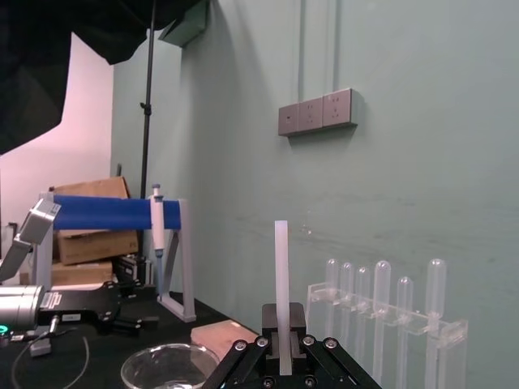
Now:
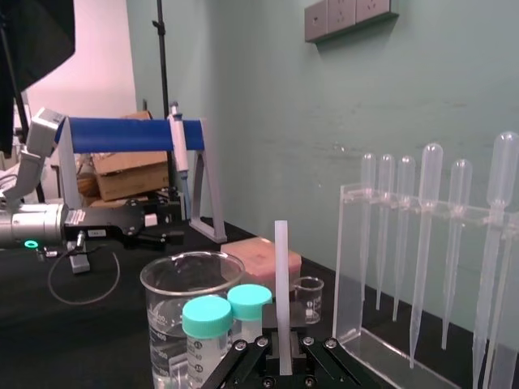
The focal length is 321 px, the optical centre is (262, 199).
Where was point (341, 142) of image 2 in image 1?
[309, 225]
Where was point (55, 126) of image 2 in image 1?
[52, 218]
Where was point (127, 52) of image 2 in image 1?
[108, 119]
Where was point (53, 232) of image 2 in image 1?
[26, 316]
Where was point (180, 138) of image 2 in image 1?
[159, 218]
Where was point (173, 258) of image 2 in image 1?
[151, 351]
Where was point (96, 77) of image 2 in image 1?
[73, 139]
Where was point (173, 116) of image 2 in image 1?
[155, 197]
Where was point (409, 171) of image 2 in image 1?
[365, 279]
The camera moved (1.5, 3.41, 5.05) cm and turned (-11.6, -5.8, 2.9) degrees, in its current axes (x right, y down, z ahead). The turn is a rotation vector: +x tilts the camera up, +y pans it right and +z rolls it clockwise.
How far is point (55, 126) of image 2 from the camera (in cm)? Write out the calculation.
In image 1: (52, 218)
Lens distortion: small
Corrected for the turn = (52, 218) rotated by (11.6, 5.8, -2.9) degrees = (94, 163)
Disparity in x = 94 − 55 = 39 px
Pixels from centre = 94 − 262 = -168 px
Depth = (focal length × move right − pixels from centre × move ahead) ÷ disparity = (321 × 1.5 − (-168) × 5.05) ÷ 39 = (481.5 − (-848.4)) ÷ 39 = 1329.9 ÷ 39 = 34.1 cm
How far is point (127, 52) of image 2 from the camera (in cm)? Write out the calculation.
In image 1: (108, 119)
Lens distortion: small
Corrected for the turn = (108, 119) rotated by (11.6, 5.8, -2.9) degrees = (132, 58)
Disparity in y = 58 − 52 = 6 px, too small to triangulate
Depth by eye ≈ 240.5 cm
